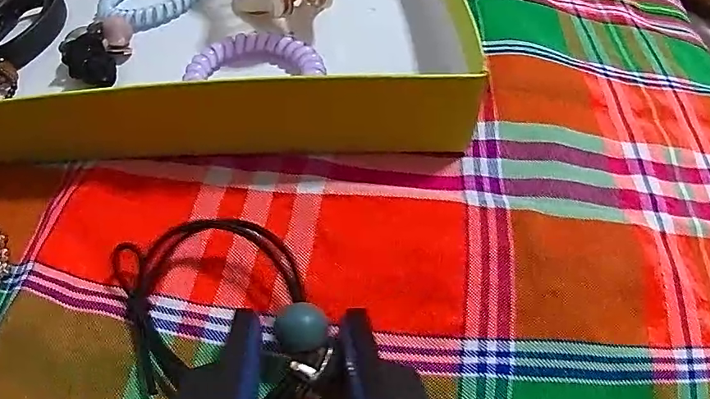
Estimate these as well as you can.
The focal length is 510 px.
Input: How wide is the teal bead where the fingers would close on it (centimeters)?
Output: 1.3
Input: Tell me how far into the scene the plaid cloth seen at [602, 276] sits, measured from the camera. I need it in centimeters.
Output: 12.7
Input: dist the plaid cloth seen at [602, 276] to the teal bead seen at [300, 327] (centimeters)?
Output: 8.9
